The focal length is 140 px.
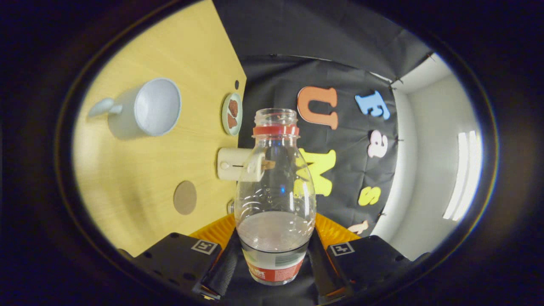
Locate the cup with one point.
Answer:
(147, 109)

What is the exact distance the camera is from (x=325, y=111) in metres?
0.85

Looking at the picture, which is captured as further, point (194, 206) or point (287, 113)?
point (194, 206)

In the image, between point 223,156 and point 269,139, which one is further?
point 223,156

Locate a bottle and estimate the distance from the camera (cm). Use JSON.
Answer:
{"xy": [275, 191], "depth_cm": 8.2}

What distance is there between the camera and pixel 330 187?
920mm

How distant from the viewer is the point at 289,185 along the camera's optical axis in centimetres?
8.3

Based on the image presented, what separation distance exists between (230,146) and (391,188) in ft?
4.84

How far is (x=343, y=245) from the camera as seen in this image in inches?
2.43

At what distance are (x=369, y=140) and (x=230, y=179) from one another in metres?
1.02

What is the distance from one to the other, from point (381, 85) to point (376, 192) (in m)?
1.18

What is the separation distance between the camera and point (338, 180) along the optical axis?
92.0 cm

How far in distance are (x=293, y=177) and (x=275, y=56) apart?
110.3cm

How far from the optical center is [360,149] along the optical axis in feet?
2.99

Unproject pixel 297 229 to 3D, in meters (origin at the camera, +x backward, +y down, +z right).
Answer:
(-0.081, 0.054, 0.014)

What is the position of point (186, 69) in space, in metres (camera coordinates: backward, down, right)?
(-0.201, -0.234, -0.208)

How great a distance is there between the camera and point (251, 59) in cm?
74.9

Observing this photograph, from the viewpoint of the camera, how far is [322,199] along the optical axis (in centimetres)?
92.2

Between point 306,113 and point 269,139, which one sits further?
point 306,113
